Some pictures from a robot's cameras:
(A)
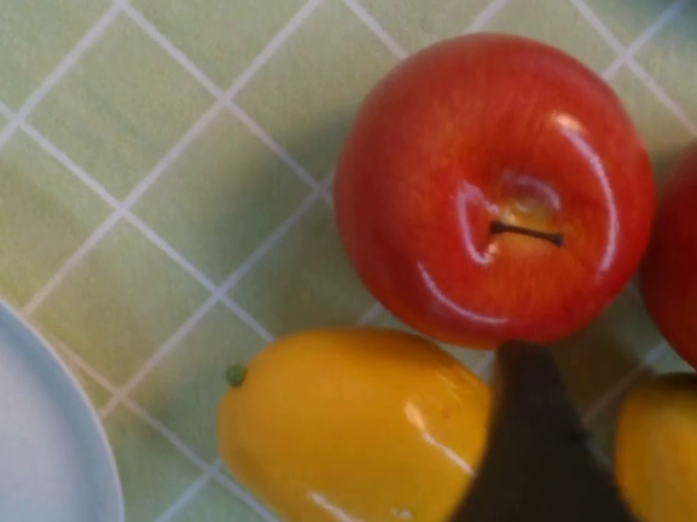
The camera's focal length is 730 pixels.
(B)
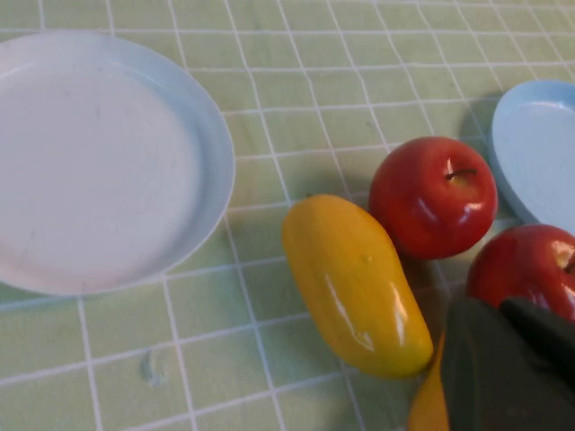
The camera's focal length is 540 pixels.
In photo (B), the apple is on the right.
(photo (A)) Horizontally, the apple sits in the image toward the right.
